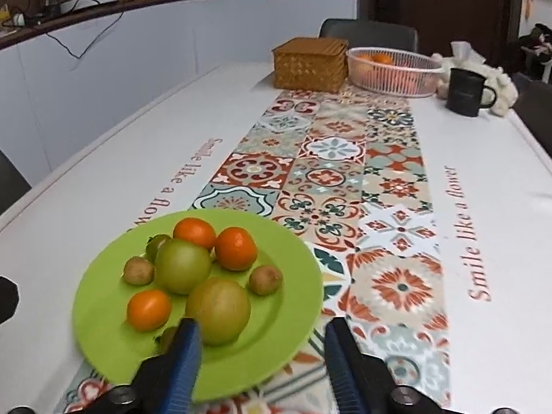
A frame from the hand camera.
Scanning the image column by column from left to right, which do you reach first, the dark mug at (466, 85) or the orange fruit at (235, 251)?
the orange fruit
If a divider were set up midway between the large yellow-green fruit at (216, 303) and the dark mug at (466, 85), which compartment would the dark mug at (466, 85) end up in, from the camera's view: left or right?
right
Taking image rows numbered from the top, is the row of the dark mug at (466, 85) minus the row of the large yellow-green fruit at (216, 303) negative or positive?
negative
Pulled directly away from the camera, would the dark mug at (466, 85) lead the way ahead of the large yellow-green fruit at (216, 303)?
yes
If a sensor reports each object's distance from the lens in meters, which reading would be higher, the large yellow-green fruit at (216, 303) or the dark mug at (466, 85)?
the dark mug
